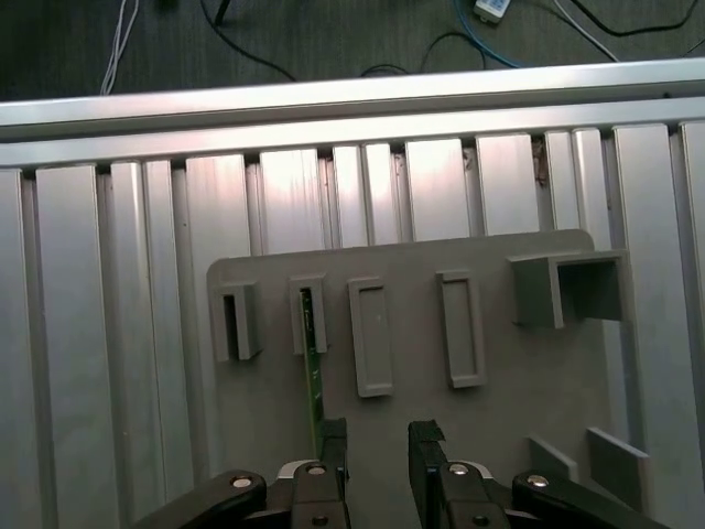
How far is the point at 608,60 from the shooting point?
3.689 feet

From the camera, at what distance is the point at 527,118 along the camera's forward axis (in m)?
0.243

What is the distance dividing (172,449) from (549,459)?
19.1 centimetres

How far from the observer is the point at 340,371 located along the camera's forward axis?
0.226 meters

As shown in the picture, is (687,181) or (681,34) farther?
(681,34)

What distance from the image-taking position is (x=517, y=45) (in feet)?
3.667

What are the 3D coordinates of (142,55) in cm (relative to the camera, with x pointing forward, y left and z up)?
(108.2, 52.1, 53.9)

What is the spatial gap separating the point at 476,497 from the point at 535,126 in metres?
0.211

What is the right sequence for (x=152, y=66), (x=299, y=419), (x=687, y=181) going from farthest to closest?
(x=152, y=66) → (x=687, y=181) → (x=299, y=419)

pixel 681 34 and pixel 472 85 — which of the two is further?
pixel 681 34

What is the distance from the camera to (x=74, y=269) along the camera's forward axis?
0.754 feet

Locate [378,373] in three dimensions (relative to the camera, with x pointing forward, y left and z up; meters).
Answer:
(0.218, -0.014, -0.051)

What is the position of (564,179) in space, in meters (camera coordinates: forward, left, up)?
(0.243, -0.120, 0.051)

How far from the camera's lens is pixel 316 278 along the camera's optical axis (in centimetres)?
20.5

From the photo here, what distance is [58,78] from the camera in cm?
107.9

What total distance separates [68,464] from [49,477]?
0.014 metres

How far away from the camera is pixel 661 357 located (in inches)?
9.46

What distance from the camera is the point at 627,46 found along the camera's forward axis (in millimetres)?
1136

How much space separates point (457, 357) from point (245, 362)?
10.9cm

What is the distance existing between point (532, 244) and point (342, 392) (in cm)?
12.9

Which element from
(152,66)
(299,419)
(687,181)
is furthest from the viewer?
(152,66)

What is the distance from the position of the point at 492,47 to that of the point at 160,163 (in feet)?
3.685

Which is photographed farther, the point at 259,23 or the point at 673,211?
the point at 259,23
